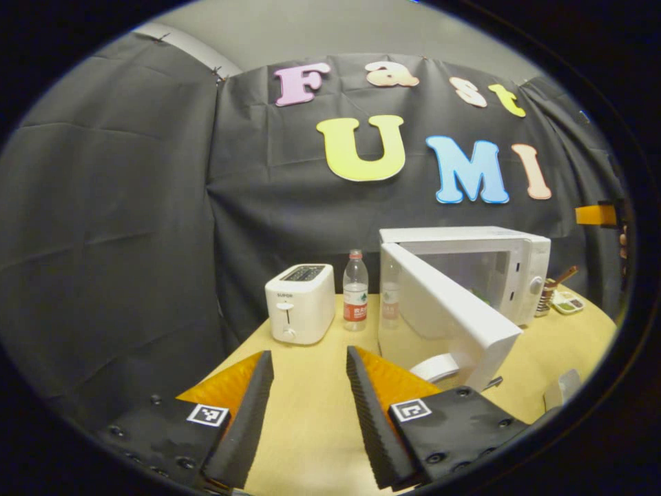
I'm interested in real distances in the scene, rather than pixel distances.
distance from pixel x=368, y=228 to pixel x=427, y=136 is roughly 53.6 cm
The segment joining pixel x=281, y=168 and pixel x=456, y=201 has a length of 72.9 cm.
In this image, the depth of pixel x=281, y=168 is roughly 81.3 cm.
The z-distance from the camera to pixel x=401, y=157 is 77.0 cm.
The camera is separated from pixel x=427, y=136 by 75.8 cm.
